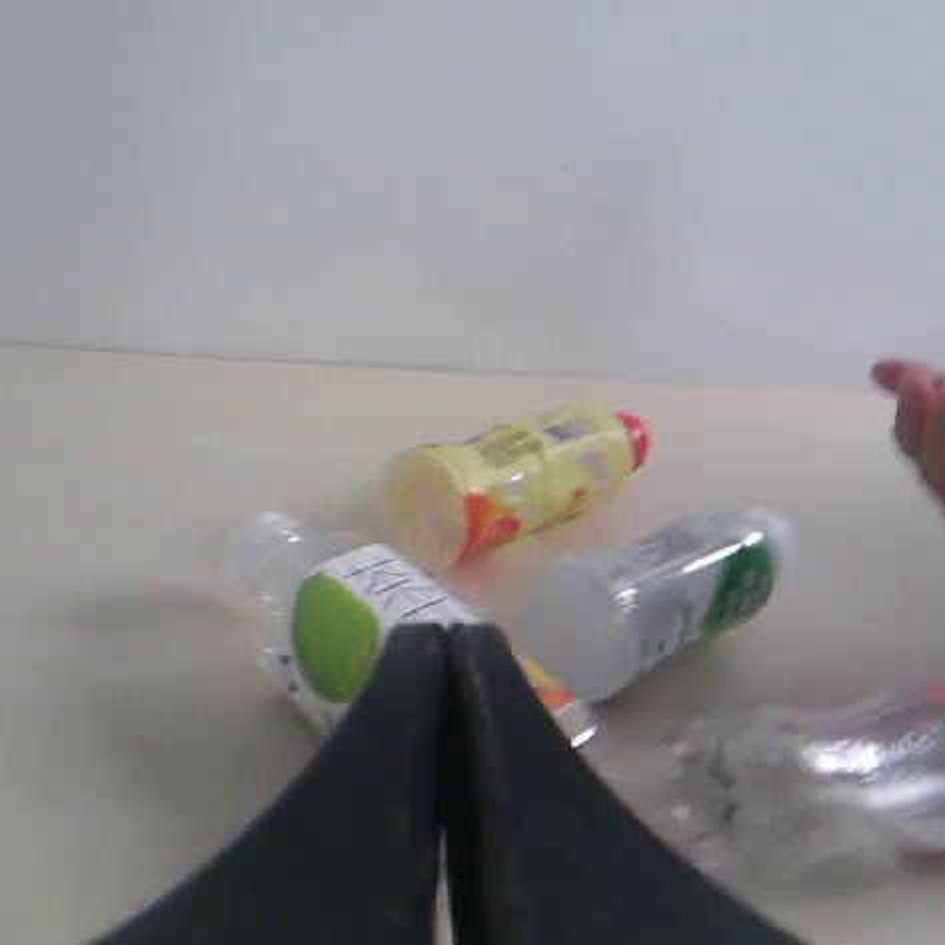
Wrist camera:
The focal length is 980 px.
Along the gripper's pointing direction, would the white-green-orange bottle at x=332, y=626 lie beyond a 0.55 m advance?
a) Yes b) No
b)
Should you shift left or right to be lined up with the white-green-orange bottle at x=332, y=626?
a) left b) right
a)
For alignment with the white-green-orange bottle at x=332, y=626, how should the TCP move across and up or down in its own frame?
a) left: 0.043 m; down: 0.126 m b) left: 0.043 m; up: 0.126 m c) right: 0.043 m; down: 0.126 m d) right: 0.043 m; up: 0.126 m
a)
